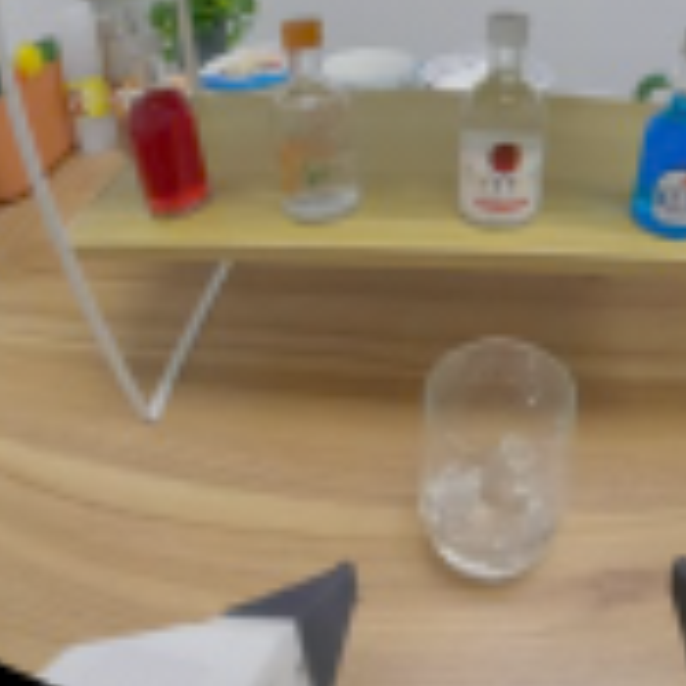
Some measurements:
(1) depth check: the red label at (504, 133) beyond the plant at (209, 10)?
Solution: No
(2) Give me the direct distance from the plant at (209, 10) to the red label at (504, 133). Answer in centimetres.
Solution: ~134.0 cm
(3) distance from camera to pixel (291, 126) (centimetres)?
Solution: ~25.9 cm
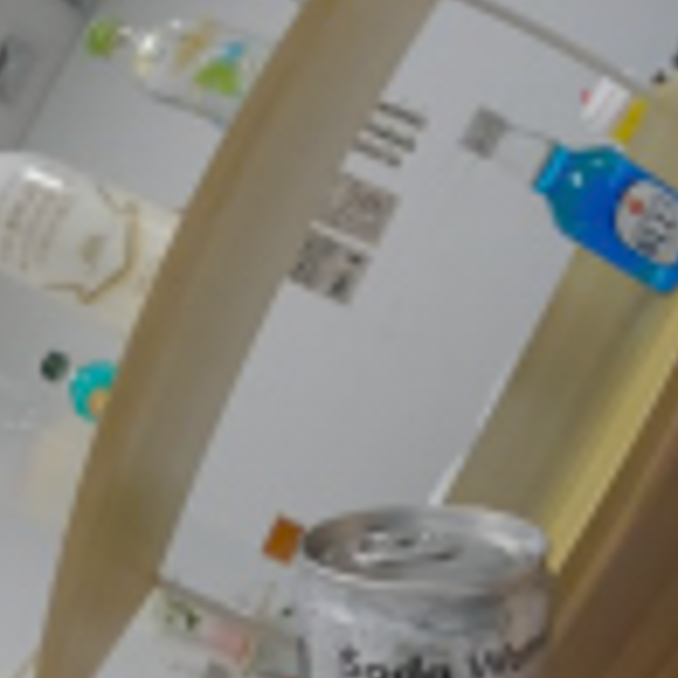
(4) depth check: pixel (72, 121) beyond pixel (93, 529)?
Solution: Yes
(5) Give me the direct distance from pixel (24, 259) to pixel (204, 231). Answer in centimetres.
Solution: ~8.4 cm
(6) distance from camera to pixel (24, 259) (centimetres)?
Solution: ~21.7 cm
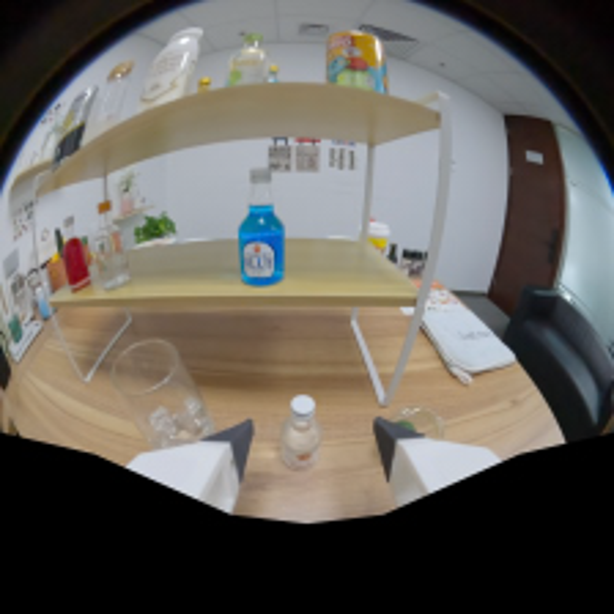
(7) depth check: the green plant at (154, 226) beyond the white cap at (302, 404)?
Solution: Yes
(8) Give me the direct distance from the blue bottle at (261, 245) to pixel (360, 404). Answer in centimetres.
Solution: ~22.7 cm
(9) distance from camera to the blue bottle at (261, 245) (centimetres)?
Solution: ~18.6 cm
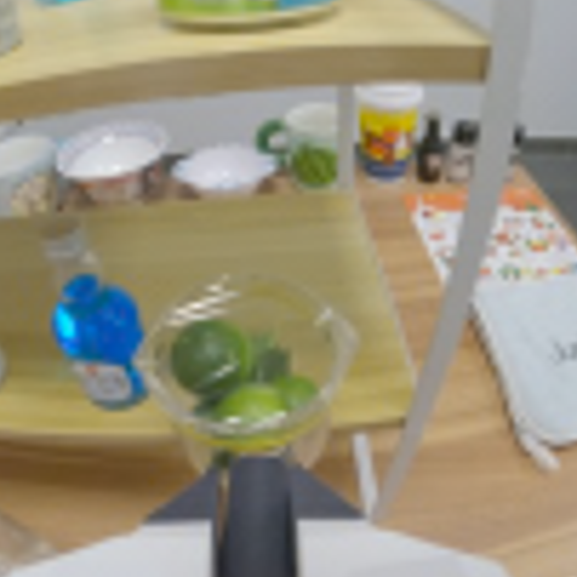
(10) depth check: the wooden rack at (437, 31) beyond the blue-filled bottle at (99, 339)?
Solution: No
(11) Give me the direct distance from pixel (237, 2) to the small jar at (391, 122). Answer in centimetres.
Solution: ~50.9 cm
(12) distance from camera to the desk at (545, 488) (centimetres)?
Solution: ~34.5 cm
